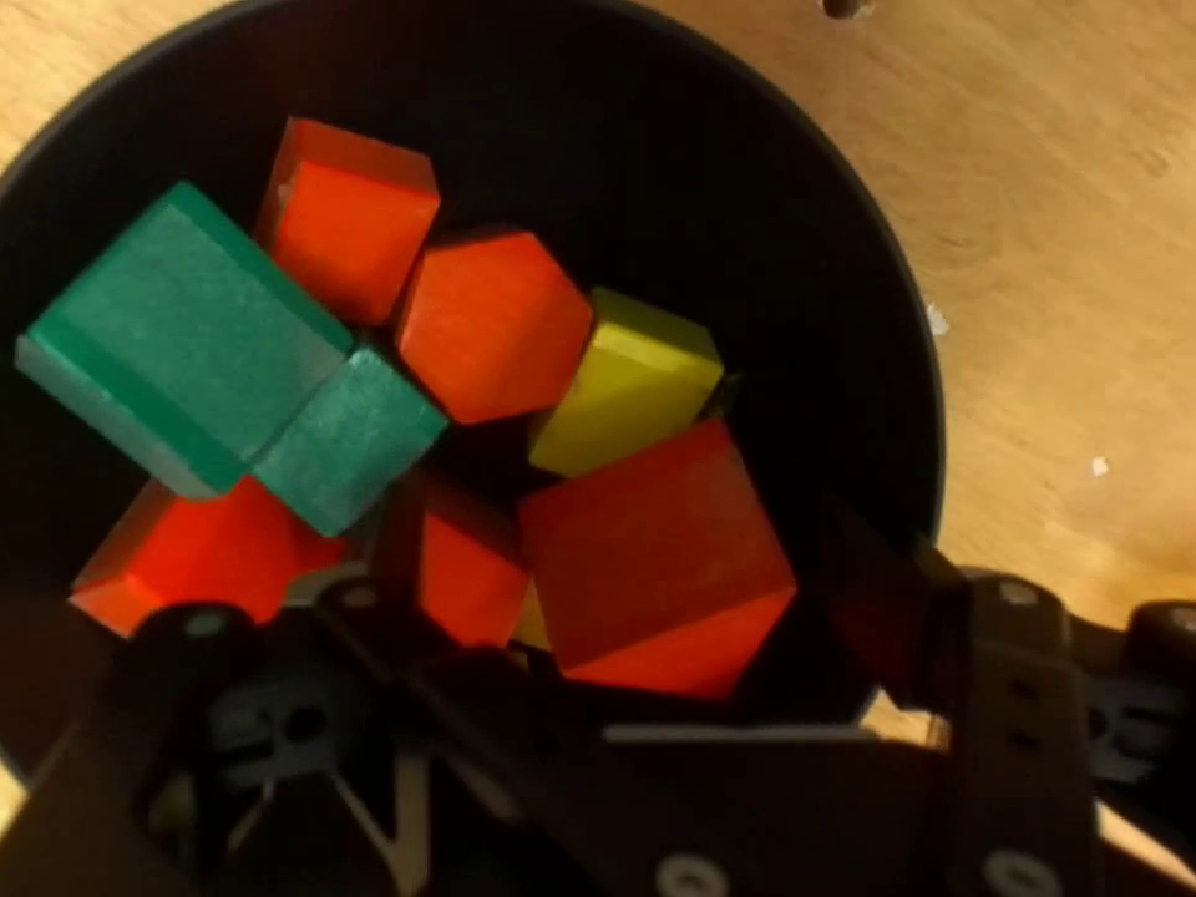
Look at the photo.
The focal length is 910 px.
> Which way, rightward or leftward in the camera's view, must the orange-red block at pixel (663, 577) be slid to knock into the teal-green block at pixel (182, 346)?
leftward
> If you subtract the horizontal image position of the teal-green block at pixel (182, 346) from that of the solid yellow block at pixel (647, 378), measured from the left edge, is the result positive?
yes
